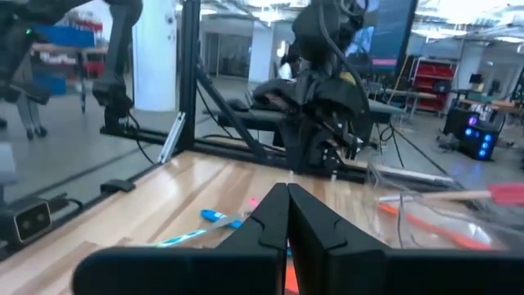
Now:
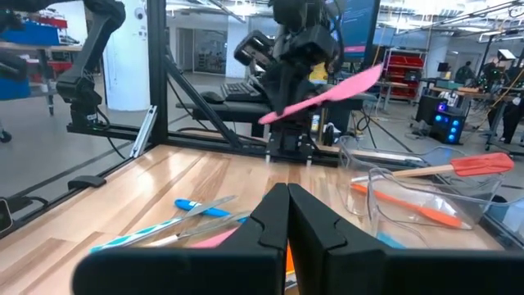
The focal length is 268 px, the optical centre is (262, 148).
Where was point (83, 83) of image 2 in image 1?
[117, 89]
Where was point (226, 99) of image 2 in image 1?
[251, 107]
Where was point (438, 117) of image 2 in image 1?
[468, 131]
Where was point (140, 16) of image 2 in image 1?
[170, 21]
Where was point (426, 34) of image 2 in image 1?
[458, 44]
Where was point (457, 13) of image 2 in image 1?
[493, 23]
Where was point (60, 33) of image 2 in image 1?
[96, 36]
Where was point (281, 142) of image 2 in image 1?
[305, 155]
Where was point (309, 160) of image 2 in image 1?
[334, 174]
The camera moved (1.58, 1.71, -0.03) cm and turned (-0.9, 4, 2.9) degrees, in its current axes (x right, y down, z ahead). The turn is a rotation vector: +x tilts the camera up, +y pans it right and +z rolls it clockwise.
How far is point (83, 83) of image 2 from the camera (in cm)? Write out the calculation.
Match in image 1: (117, 89)
Lens distortion: small
Without the rotation = (117, 89) rotated by (0.9, -4, -2.9) degrees = (88, 90)
Parallax in y = 90 - 83 = 7 px, too small to triangulate
Depth ≈ 69.8 cm
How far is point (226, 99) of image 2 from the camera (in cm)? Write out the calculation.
Match in image 1: (251, 107)
Lens distortion: small
Without the rotation = (251, 107) rotated by (0.9, -4, -2.9) degrees = (230, 104)
Parallax in y = 104 - 99 = 5 px, too small to triangulate
Depth ≈ 105.7 cm
